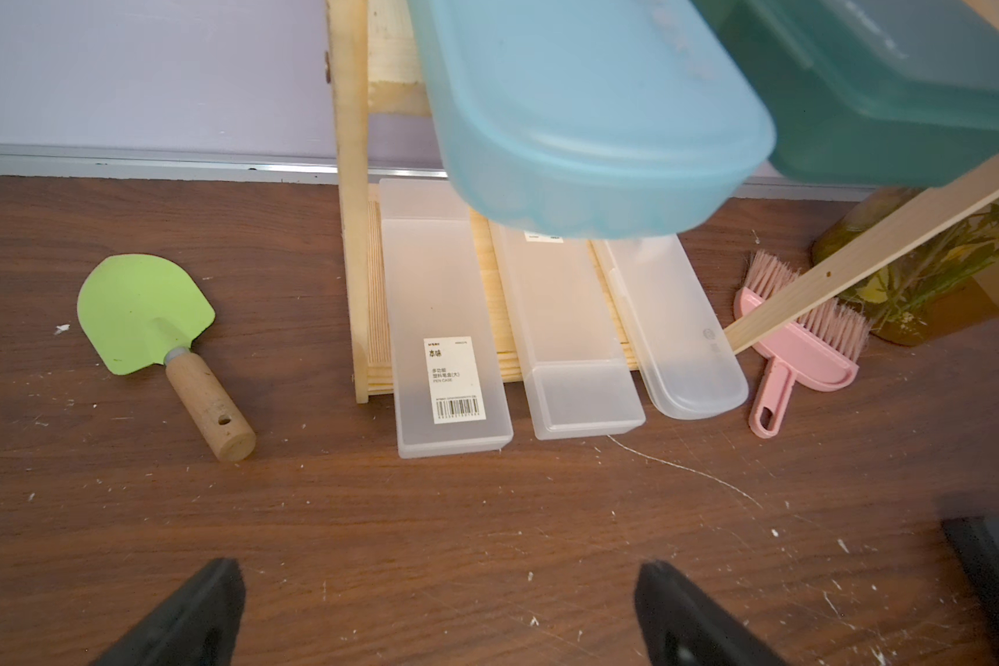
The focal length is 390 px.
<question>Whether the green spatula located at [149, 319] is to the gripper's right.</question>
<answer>no</answer>
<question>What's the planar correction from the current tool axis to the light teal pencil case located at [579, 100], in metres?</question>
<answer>right 0.027 m; up 0.092 m</answer>
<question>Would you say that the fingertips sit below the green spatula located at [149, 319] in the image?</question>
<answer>yes</answer>
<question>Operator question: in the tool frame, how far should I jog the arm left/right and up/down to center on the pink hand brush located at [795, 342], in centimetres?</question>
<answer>right 33.8 cm; down 8.2 cm</answer>
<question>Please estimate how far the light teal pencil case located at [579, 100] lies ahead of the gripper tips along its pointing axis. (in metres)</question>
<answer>0.027 m</answer>
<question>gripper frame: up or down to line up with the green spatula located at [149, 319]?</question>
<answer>down</answer>
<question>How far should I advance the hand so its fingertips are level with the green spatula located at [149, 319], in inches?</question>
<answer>7.7 in</answer>
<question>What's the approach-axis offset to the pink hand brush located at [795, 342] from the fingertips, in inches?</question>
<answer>10.6 in</answer>
